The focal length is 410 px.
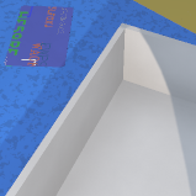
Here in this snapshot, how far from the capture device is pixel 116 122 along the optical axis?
34.0 cm

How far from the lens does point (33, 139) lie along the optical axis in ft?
1.104

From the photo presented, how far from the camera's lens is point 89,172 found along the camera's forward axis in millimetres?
314

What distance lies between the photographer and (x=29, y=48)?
399 mm
